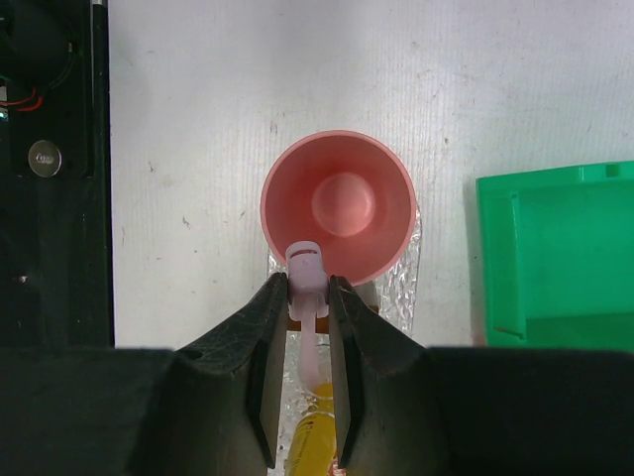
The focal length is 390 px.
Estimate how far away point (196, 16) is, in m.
0.302
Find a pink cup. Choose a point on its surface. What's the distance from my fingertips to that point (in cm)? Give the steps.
Where the fingertips would meet: at (307, 286), depth ≈ 14.9 cm
Pink cup: at (338, 192), depth ≈ 29.7 cm
Forward = object depth - fingertip depth = 29.7 - 14.9 = 14.8 cm
Right of the fingertips ≈ 2.1 cm
Down from the fingertips ≈ -5.2 cm
Distance = √(forward² + right² + down²) = √(14.8² + 2.1² + (-5.2)²) = 15.8 cm
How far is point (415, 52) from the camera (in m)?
0.286
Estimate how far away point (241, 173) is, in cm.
31.0
